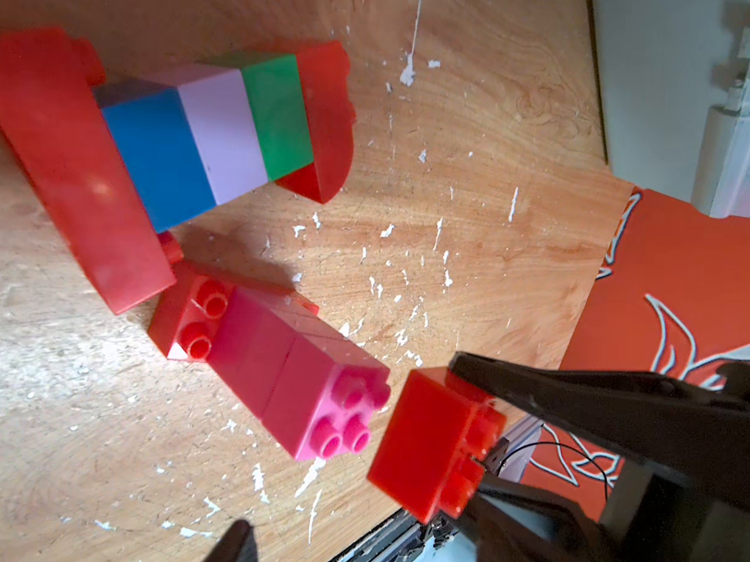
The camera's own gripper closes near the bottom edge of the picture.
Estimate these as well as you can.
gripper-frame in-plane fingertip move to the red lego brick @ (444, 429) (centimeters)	right by 2.3 and up by 1.0
